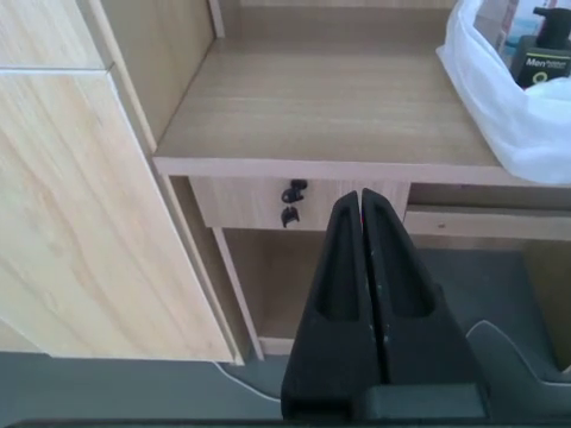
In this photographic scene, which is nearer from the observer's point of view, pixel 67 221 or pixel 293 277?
pixel 67 221

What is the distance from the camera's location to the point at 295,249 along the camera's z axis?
1100mm

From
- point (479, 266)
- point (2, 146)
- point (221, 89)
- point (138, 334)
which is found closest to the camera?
point (2, 146)

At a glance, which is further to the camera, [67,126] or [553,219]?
[553,219]

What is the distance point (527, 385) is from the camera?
944mm

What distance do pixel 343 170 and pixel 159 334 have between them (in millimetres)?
605

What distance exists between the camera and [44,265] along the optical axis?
70.2cm

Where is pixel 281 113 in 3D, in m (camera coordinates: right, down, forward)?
(-0.004, -0.139, 0.553)

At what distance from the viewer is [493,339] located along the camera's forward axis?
102.4 cm

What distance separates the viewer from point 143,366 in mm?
1048

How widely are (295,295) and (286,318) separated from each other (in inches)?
2.58

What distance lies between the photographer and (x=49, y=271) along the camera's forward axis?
2.342ft

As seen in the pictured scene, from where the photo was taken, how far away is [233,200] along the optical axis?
22.25 inches

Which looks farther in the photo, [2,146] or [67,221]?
[67,221]

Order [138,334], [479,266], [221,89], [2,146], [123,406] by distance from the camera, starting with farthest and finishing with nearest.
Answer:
[479,266]
[123,406]
[138,334]
[221,89]
[2,146]

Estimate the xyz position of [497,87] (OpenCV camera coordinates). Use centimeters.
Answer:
(23.3, -13.9, 41.1)

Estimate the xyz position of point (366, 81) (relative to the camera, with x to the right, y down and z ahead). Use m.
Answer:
(0.127, -0.203, 0.597)

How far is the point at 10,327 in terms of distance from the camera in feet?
2.92

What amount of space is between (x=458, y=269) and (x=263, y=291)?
0.63 metres

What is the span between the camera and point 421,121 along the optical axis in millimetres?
526

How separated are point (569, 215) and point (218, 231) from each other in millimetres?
532

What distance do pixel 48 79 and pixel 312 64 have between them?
36.6cm

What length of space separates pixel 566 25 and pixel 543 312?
2.854 feet
